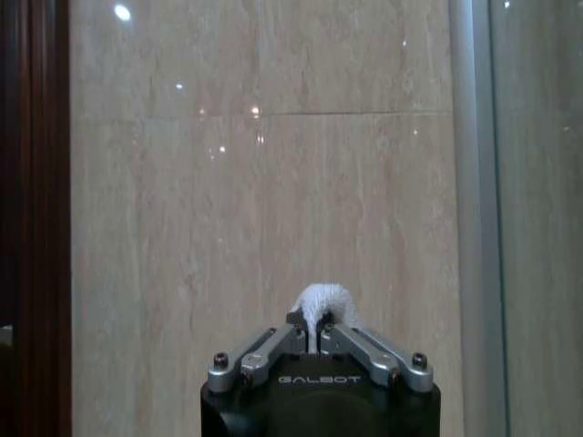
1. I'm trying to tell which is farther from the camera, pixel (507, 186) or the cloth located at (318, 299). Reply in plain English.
For pixel (507, 186) versus the cloth located at (318, 299), the deeper object is pixel (507, 186).
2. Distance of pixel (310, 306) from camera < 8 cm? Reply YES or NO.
NO.
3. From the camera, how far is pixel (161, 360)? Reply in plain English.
Seen from the camera, pixel (161, 360) lies at a depth of 38.0 cm.
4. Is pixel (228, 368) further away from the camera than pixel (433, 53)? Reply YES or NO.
NO.
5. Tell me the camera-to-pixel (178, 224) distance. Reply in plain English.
From where the picture was taken, pixel (178, 224) is about 39.1 cm away.
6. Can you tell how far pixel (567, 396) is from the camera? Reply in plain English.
Looking through the camera, pixel (567, 396) is about 36.7 cm away.
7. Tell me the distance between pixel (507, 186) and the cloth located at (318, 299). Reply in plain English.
The Euclidean distance from pixel (507, 186) to the cloth located at (318, 299) measures 31.0 cm.
